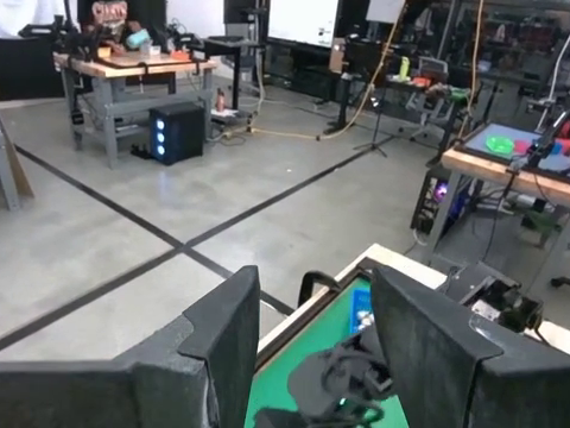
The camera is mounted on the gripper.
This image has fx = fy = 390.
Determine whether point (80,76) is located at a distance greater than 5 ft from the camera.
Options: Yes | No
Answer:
Yes
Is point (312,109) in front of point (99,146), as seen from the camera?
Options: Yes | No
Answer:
No
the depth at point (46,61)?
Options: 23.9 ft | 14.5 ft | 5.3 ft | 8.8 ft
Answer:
14.5 ft
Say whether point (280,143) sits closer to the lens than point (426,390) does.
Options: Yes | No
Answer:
No
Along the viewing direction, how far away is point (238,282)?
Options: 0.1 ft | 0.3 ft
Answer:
0.3 ft
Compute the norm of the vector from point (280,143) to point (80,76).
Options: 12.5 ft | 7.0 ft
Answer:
7.0 ft
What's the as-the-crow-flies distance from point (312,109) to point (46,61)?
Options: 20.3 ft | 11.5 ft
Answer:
11.5 ft
